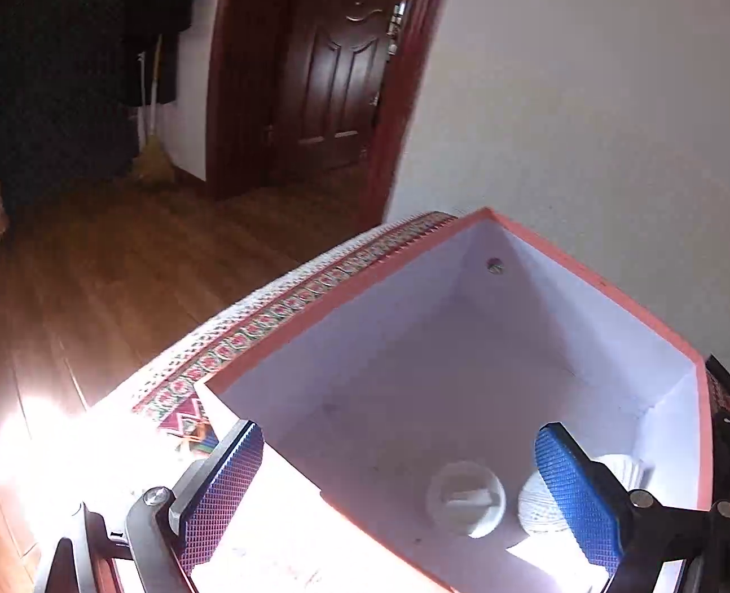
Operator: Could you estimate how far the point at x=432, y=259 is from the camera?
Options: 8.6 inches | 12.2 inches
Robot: 12.2 inches
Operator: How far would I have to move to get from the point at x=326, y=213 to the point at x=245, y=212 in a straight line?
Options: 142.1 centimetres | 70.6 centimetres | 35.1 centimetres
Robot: 35.1 centimetres
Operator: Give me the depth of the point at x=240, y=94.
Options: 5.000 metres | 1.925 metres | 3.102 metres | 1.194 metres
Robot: 1.194 metres
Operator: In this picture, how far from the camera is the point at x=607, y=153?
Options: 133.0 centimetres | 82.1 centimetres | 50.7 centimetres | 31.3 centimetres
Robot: 50.7 centimetres
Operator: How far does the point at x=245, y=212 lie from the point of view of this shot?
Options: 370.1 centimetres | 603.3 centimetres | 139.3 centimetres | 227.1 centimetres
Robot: 139.3 centimetres
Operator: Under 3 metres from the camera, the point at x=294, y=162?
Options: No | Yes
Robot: Yes
